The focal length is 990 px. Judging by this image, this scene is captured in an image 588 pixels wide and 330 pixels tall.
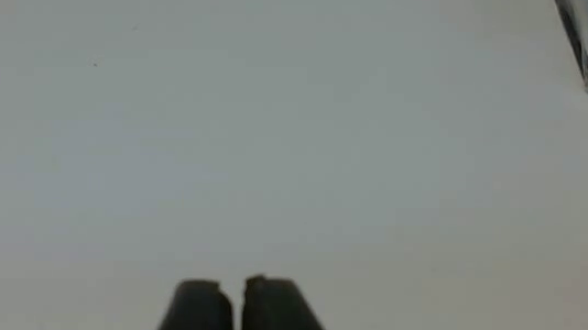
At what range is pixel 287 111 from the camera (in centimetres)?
35.0

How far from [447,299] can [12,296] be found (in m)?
0.13

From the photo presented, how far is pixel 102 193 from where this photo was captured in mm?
324

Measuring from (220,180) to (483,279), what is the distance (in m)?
0.09

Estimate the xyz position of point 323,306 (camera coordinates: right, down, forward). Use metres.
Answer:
(0.008, 0.041, 0.293)

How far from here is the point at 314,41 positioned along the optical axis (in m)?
0.38

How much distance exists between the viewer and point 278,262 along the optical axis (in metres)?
0.30

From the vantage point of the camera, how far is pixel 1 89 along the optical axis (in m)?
0.36

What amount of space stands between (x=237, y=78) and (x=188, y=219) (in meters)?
0.07

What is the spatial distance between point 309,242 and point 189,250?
3.7 centimetres

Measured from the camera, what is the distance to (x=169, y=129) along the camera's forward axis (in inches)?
13.56

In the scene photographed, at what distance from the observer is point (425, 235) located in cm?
31.1

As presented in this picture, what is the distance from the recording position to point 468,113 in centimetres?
34.8

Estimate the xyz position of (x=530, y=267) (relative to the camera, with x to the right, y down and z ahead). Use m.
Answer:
(0.069, 0.030, 0.303)

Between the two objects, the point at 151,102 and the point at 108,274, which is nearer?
the point at 108,274

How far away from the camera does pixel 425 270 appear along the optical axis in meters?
0.30

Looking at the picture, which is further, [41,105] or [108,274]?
[41,105]

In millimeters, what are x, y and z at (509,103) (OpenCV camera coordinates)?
(74, -21, 351)

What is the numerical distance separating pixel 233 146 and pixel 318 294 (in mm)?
67

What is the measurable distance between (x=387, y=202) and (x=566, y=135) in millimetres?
68
